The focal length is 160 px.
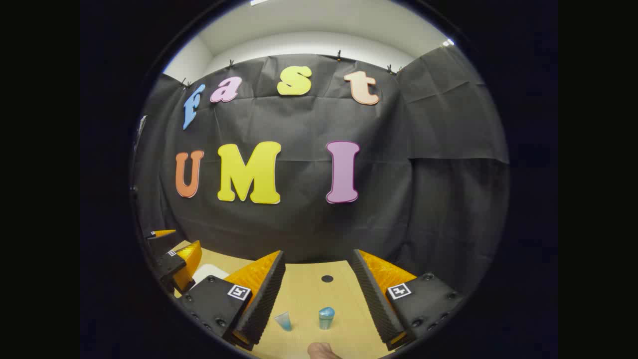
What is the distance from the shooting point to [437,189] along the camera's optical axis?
2.326 ft

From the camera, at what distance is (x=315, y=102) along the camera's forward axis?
692mm

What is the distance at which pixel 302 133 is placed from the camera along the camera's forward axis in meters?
0.707

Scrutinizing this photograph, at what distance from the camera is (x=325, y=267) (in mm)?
779

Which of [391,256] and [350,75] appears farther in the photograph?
[391,256]

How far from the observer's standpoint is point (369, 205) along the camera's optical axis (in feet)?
2.666

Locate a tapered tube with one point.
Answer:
(284,321)

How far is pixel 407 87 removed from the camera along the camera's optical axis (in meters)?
0.679

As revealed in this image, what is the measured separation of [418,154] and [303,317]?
1031mm

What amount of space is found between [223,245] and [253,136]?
655 millimetres

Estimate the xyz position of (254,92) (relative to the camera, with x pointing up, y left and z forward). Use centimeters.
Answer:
(59.9, 31.6, 64.6)

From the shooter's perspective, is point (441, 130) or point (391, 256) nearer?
point (441, 130)

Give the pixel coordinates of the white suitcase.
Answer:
(207,272)

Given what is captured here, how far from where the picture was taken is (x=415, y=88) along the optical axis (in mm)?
634

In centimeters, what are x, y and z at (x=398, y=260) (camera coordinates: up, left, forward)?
(-50.2, -55.7, 92.0)

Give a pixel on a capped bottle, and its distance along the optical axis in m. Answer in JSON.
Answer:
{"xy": [326, 317], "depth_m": 0.330}

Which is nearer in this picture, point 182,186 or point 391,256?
point 182,186

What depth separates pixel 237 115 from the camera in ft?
2.179

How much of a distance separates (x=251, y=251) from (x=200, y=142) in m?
0.713

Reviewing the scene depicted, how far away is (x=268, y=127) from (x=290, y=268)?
2.598ft
